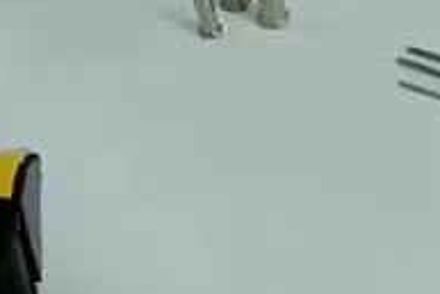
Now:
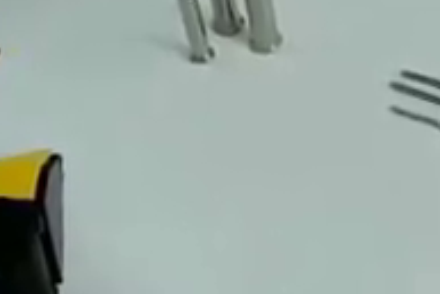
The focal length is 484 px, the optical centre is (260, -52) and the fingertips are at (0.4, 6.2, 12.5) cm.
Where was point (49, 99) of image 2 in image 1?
[52, 75]
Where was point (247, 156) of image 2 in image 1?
[257, 129]
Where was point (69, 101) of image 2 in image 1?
[73, 77]
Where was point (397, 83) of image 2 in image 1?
[404, 58]
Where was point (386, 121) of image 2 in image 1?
[392, 97]
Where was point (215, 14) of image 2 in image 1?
out of view
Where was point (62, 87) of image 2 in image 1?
[67, 63]
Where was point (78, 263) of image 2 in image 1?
[59, 258]
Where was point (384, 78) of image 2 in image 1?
[390, 54]
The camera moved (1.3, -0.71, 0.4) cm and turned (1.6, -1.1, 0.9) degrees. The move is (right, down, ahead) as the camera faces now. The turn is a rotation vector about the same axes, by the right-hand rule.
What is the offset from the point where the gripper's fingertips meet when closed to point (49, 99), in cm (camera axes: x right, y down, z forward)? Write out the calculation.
Match in image 1: (52, 75)
Lens distortion: too large to triangulate
Estimated depth ≈ 32.7 cm
Right of the camera ≈ -15.9 cm
Down from the camera ≈ 11.3 cm
Offset = (right, down, depth) − fingertips = (-15.9, 11.3, 32.7) − (0.4, 6.2, 12.5) = (-16.3, 5.1, 20.2) cm
Between the fingers? no
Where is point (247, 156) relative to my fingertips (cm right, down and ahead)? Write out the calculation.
Match in image 1: (257, 129)
Lens distortion: too large to triangulate
Estimated depth ≈ 26.3 cm
Right of the camera ≈ -0.8 cm
Down from the camera ≈ 12.1 cm
Offset = (right, down, depth) − fingertips = (-0.8, 12.1, 26.3) − (0.4, 6.2, 12.5) = (-1.2, 5.9, 13.8) cm
Between the fingers? no
